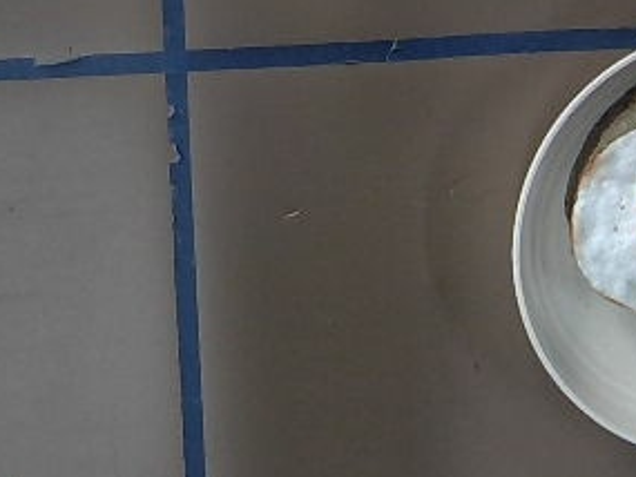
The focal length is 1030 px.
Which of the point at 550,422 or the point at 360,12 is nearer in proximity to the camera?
the point at 360,12

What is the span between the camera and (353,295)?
1.629 ft

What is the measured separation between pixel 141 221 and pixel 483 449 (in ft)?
0.649

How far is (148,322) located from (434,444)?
0.491ft

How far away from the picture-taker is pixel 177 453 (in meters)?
0.502

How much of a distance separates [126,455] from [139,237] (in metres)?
0.106

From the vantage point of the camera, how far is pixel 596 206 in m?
0.475

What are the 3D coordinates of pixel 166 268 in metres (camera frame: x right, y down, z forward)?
(-0.071, 0.014, 0.485)

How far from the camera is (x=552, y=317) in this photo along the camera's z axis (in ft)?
1.618

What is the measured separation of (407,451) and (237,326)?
0.103 metres

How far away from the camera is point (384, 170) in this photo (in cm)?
48.6

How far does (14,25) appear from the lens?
0.455 m

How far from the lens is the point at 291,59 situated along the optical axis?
472 millimetres

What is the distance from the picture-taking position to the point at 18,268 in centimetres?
47.7

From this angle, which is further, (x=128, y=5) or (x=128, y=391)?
(x=128, y=391)

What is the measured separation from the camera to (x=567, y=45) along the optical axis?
484mm

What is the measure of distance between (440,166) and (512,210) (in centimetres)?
4.1

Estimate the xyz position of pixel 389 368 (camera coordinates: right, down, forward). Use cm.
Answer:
(3.4, 6.2, 50.5)

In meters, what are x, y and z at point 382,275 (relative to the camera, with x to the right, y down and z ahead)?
(0.030, 0.017, 0.496)

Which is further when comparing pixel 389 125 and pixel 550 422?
pixel 550 422

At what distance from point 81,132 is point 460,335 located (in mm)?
203
